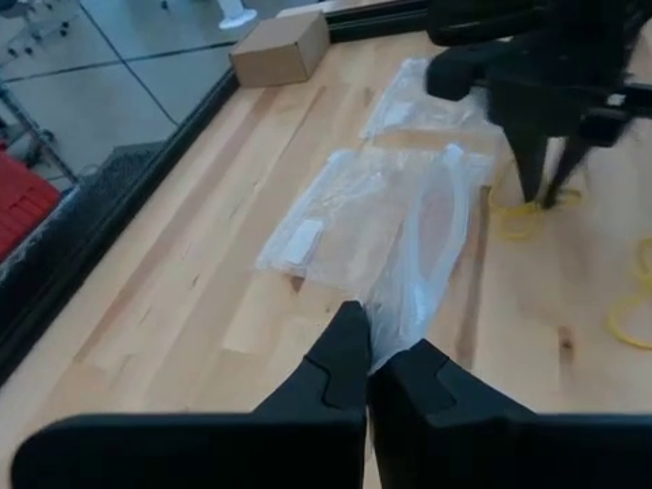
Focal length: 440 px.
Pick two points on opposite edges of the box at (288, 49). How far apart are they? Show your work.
Actual size ≈ 14.1 cm
Endpoints: (232, 59), (329, 43)
Apparent size = sqrt((329 - 232)^2 + (59 - 43)^2) = 98 px
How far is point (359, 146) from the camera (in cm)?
44.6
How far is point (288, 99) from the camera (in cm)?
56.3
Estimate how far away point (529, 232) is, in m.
0.317
